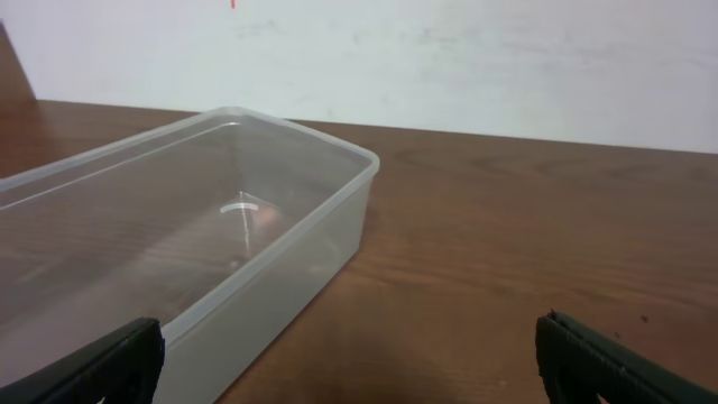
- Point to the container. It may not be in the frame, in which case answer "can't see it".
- 332,239
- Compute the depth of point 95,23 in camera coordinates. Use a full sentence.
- The distance from the camera to point 95,23 comes out to 20.8 inches.
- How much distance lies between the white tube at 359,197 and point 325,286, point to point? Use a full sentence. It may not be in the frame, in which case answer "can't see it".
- can't see it
